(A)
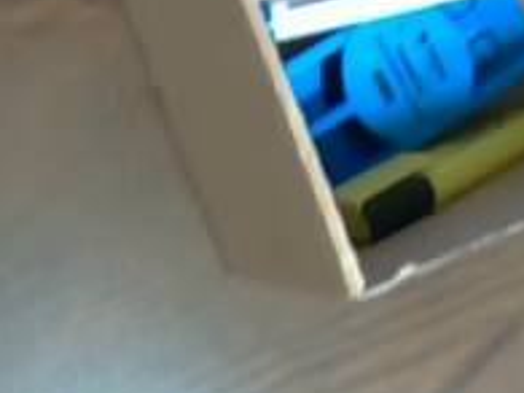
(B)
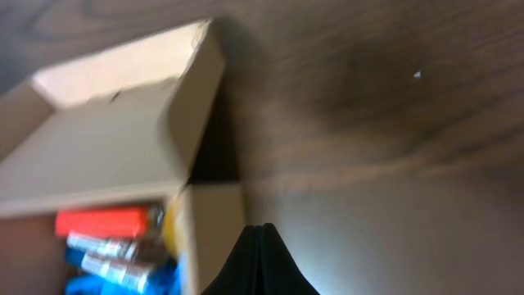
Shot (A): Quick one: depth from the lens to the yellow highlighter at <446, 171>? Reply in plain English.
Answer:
31.9 cm.
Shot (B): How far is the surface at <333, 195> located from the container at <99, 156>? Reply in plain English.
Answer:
Straight line: 17.7 cm.
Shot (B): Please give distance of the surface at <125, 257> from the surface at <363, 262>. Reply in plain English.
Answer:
roughly 19.2 cm
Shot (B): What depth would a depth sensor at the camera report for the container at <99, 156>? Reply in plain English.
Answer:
Roughly 18.5 cm.
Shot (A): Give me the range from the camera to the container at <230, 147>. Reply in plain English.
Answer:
Looks like 27.8 cm.
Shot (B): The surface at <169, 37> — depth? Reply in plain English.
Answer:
About 22.1 cm from the camera.
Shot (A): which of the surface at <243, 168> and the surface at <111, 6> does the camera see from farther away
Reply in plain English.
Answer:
That would be the surface at <111, 6>.
